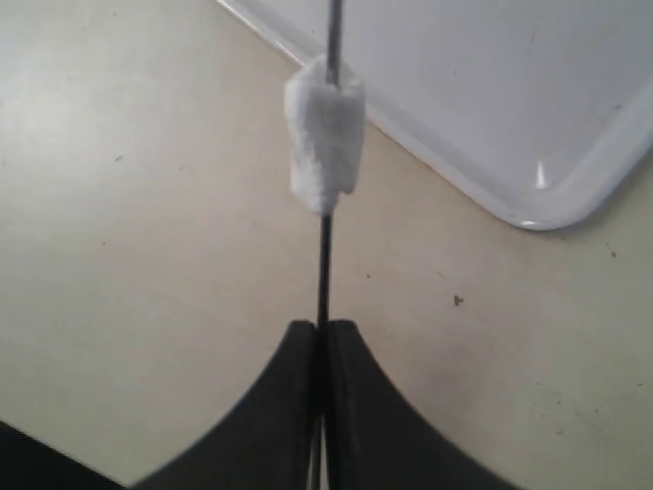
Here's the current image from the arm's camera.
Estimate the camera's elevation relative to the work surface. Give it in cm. approximately 25.2 cm
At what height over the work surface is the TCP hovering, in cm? approximately 13.2 cm
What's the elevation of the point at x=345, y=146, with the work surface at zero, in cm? approximately 15.5 cm
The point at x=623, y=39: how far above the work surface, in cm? approximately 0.0 cm
